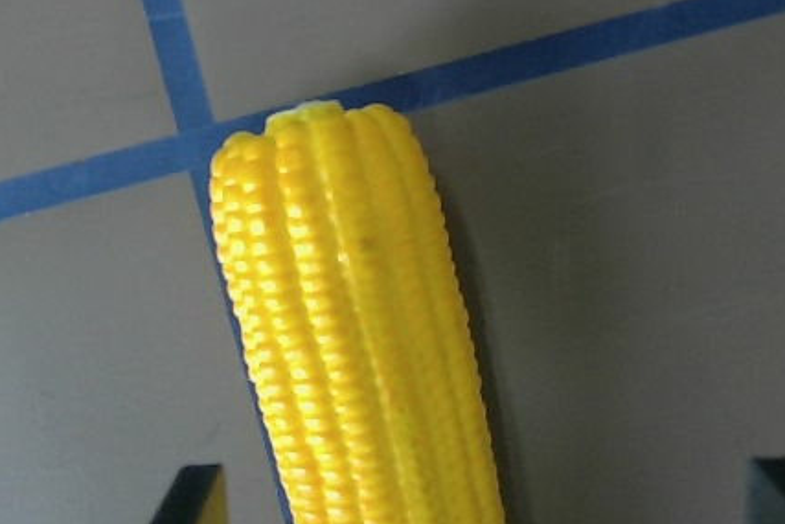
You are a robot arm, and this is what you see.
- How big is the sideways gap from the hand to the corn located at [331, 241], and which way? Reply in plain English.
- Centering the tool tip on the corn located at [331, 241] calls for a sideways translation of 2.9cm to the left.
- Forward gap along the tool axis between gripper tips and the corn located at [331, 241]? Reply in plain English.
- Along the tool axis, the corn located at [331, 241] sits beyond the tool tip by 2.2cm.
